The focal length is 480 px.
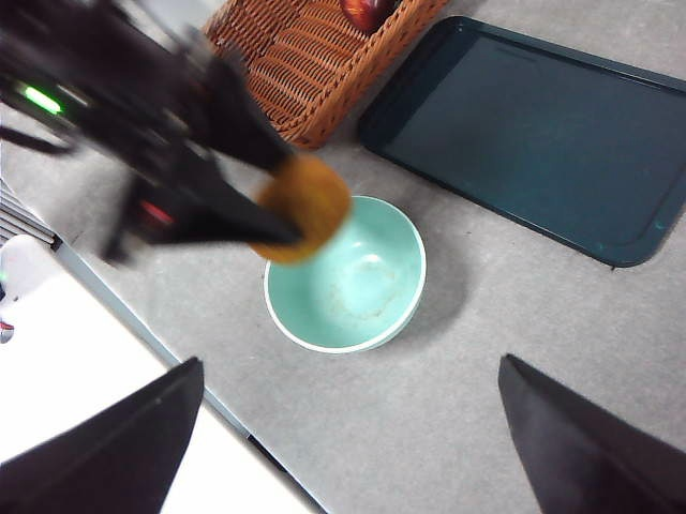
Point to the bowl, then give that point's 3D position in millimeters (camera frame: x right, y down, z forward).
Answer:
(347, 277), at (-3, 18, 397)

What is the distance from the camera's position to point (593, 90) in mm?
397

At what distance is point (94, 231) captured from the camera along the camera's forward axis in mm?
505

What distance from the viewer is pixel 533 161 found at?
388mm

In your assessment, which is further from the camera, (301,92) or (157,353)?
(301,92)

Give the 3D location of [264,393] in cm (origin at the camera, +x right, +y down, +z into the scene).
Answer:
(-6.8, 10.8, 37.8)

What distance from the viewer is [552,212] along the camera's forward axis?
14.39 inches

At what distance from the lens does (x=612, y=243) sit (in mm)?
343

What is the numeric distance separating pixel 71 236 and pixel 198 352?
0.721 ft

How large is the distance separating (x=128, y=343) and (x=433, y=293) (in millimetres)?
274

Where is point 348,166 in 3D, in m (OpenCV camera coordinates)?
(-0.003, -0.082, 0.444)

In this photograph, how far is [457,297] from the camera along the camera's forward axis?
1.196ft

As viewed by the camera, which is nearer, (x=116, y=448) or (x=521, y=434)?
(x=116, y=448)

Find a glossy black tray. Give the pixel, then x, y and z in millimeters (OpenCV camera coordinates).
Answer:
[536,129], at (152, -104, 399)

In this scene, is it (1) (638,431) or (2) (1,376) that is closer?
(1) (638,431)

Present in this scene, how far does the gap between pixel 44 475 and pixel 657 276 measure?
0.362 m

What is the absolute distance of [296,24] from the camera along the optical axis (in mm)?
534

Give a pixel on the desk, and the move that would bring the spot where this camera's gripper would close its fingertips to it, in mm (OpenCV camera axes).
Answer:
[515,333], offset (114, 25, 218)

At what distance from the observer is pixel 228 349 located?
15.89 inches

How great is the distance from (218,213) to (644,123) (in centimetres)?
33.4

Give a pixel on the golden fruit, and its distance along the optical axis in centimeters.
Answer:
(304,207), 26.0 centimeters
